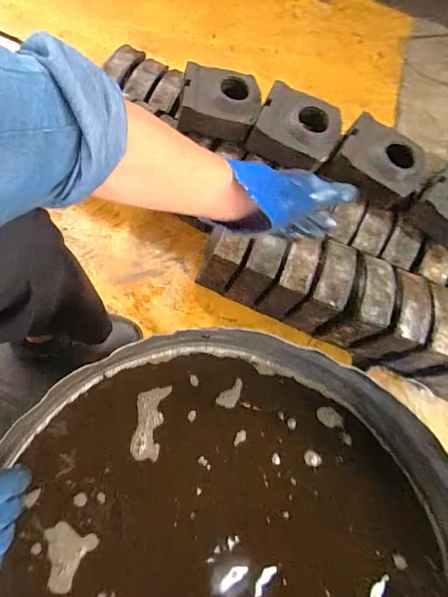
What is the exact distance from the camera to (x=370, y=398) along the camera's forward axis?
1.772 ft

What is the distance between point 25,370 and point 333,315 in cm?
68.3

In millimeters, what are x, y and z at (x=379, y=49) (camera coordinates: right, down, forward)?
(562, -954, 1573)

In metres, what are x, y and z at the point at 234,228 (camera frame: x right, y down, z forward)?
(0.007, -0.086, 0.467)

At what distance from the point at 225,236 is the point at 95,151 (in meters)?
0.554

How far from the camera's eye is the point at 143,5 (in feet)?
4.795

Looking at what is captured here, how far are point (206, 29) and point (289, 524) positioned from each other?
1.662 m

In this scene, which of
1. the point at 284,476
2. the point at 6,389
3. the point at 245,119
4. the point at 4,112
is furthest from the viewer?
the point at 245,119

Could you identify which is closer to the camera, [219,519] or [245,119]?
[219,519]

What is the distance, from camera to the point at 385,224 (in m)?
0.962

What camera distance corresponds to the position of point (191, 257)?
1009mm

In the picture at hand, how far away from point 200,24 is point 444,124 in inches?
38.25

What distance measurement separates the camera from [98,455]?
1.593 feet

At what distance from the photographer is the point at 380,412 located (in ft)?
1.781

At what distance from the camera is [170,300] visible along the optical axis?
947mm

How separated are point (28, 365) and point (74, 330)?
11.36 inches

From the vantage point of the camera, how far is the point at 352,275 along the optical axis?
2.904ft

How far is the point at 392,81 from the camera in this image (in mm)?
1516

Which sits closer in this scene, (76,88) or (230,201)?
(76,88)

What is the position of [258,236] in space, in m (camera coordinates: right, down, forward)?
(0.061, -0.136, 0.839)

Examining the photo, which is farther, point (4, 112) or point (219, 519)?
point (219, 519)

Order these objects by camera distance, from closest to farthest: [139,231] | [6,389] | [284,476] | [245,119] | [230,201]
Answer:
[230,201]
[284,476]
[6,389]
[245,119]
[139,231]

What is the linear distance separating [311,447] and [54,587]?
0.359 metres
